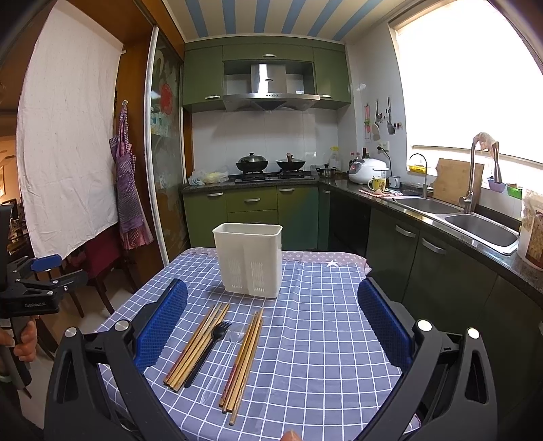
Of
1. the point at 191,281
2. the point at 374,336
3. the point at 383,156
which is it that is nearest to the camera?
the point at 374,336

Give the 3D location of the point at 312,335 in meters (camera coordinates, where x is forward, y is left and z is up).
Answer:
(0.341, -0.079, -0.205)

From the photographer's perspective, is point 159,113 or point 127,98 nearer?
point 127,98

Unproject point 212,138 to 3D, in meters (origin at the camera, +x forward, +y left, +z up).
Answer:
(2.162, 0.647, 0.959)

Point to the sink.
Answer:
[475, 231]

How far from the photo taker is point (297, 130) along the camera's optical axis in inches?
87.99

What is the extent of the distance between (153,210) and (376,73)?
221.9 cm

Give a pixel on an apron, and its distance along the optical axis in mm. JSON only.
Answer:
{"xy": [127, 189], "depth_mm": 1130}

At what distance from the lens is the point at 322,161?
93.36 inches

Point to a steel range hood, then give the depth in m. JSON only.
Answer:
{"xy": [270, 86], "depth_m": 1.813}

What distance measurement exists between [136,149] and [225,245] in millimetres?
1213

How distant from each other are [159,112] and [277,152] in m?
1.374

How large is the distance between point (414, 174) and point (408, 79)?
0.779 meters

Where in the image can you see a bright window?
(475, 88)

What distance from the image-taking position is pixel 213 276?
0.551 meters

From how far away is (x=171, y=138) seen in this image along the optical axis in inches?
62.60

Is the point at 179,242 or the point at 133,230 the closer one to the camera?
the point at 133,230

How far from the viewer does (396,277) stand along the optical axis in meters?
0.852

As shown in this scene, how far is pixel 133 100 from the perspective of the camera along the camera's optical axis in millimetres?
1045

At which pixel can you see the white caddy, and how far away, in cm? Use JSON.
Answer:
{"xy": [249, 259], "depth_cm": 43.4}

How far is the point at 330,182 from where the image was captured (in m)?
1.729

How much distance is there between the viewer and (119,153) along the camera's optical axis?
3.551 feet
